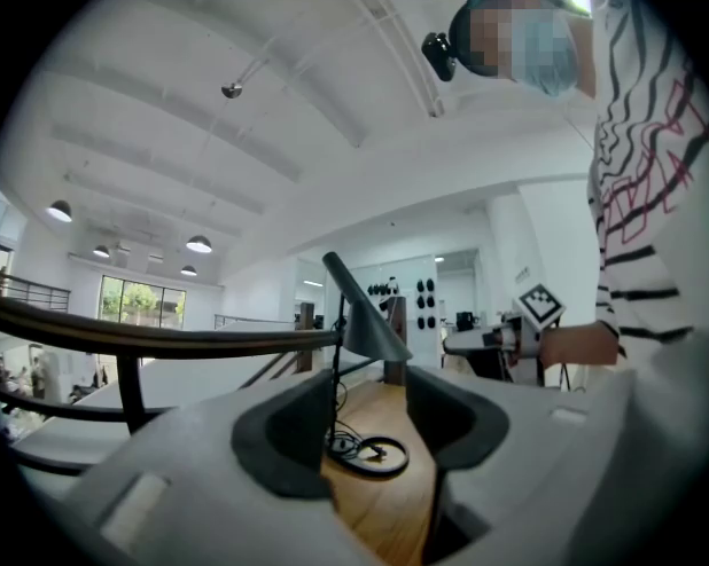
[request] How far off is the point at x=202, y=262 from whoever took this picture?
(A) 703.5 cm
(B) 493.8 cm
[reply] (B)
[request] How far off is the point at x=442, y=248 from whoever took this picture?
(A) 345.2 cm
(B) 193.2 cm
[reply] (A)
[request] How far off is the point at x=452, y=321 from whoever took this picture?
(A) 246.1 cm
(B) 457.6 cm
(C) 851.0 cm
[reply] (B)
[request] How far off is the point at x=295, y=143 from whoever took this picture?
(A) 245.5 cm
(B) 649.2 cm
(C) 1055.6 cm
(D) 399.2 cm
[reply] (A)
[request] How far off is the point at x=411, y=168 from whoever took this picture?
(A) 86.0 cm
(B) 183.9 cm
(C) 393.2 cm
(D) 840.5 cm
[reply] (B)
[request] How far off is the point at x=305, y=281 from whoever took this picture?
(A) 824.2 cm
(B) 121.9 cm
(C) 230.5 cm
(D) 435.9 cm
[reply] (D)
